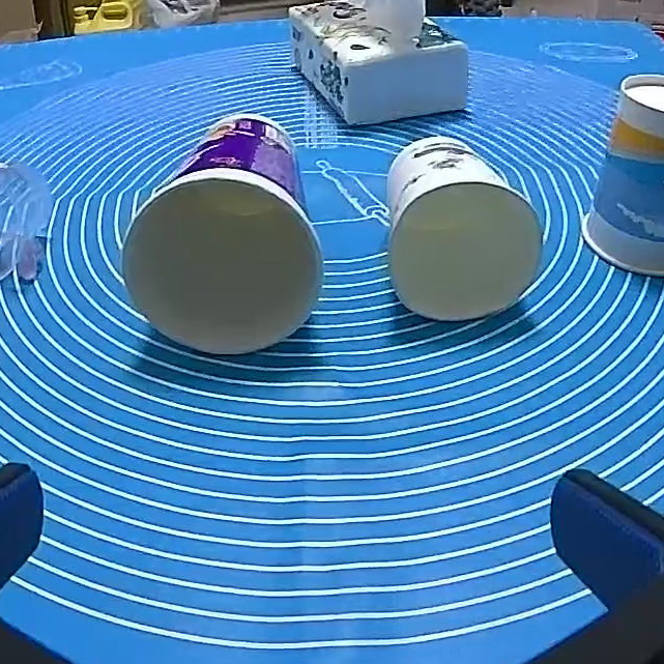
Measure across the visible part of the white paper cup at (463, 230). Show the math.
True size: about 6.7 cm
Edge pixels: (388, 230), (544, 230)
Size in pixels = 544 - 388 = 156 px
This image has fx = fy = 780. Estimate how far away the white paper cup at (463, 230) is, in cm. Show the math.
Distance = focal length * true size / size in pixels = 780 * 6.7 / 156 = 33.5 cm
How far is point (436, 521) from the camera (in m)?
0.252
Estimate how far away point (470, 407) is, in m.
0.294
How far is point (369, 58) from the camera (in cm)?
47.6
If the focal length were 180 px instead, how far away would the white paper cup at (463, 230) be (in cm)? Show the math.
Distance = focal length * true size / size in pixels = 180 * 6.7 / 156 = 7.7 cm
